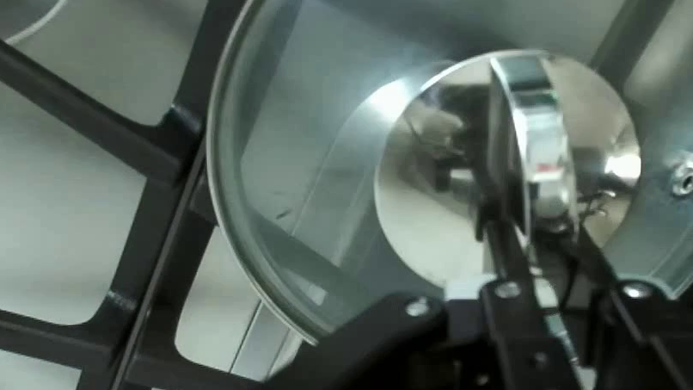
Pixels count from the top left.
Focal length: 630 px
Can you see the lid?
yes
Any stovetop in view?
yes
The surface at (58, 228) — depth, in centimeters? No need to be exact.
30 cm
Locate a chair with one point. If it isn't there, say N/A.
N/A
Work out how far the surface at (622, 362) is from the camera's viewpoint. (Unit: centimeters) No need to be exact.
11 cm
